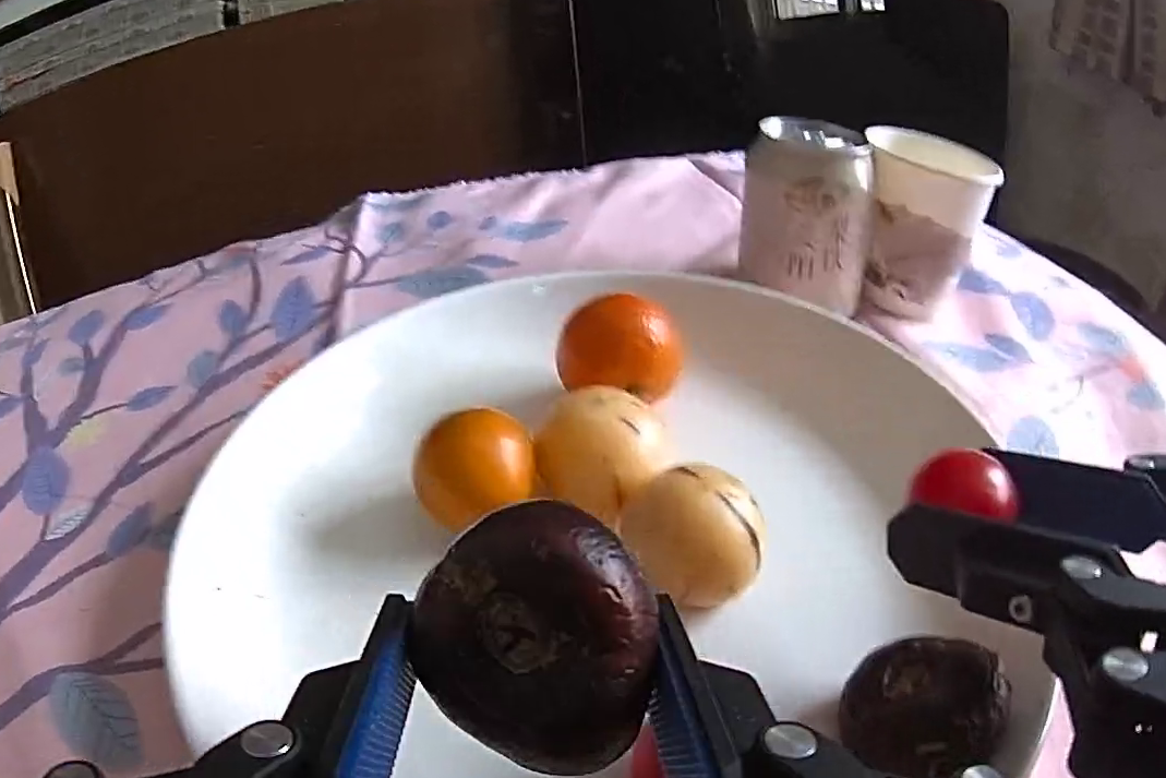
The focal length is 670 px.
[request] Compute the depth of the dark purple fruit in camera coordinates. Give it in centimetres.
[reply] ~10.1 cm
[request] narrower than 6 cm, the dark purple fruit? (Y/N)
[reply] Y
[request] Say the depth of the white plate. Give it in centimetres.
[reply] ~22.5 cm
